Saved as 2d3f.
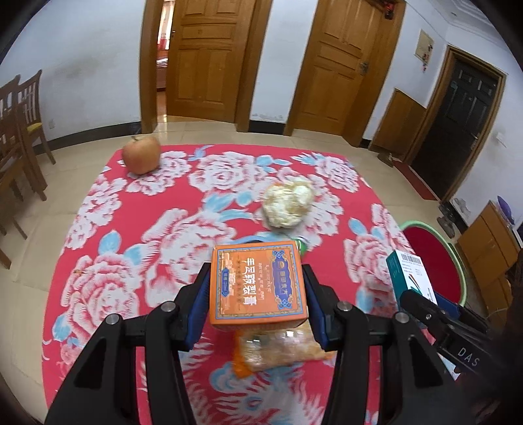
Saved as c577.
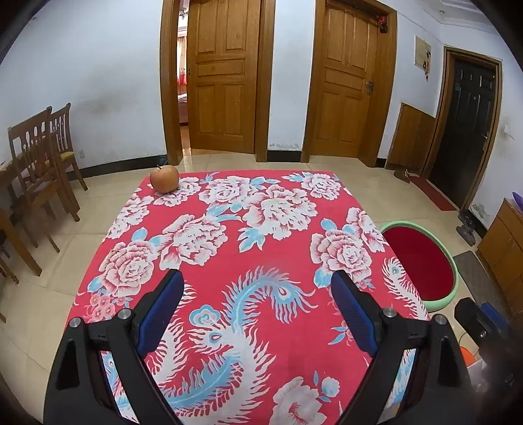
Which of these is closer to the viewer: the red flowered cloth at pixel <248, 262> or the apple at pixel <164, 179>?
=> The red flowered cloth
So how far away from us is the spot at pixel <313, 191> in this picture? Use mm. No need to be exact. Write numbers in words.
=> Four hundred sixty-seven millimetres
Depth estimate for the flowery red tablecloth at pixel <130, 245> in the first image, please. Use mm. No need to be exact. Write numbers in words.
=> Two hundred four millimetres
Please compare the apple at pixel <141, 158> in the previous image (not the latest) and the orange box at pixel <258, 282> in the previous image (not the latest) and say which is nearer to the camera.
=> The orange box
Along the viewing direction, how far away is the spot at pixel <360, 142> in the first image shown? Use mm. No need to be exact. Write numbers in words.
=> Two thousand forty-three millimetres
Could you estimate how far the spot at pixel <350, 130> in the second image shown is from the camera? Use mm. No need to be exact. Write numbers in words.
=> Two thousand fifty-nine millimetres
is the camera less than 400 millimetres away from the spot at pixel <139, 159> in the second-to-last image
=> Yes
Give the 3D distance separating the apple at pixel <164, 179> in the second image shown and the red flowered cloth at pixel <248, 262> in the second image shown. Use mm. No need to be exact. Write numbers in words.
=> Two hundred seventy-one millimetres
